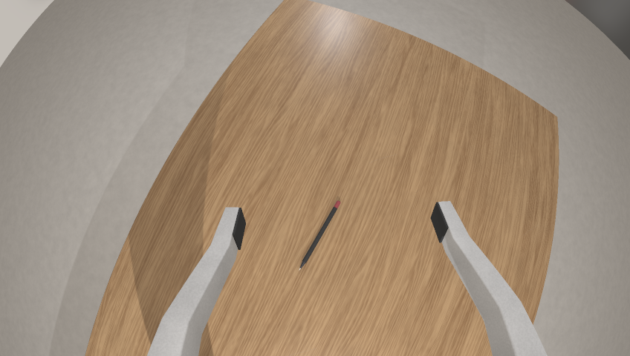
Relative to the hand, does point (350, 173) fall on the left or right? -> Right.
is the gripper right of point (396, 321) -> No.
Ignoring left-right and up-down, how far ahead of the fingers along the gripper's axis is the pen? -> 17.1cm.
What's the distance between the gripper's fingertips and point (423, 192)? -> 35.7cm.
how far forward must the claw go to be level with point (350, 173) -> 26.1cm.
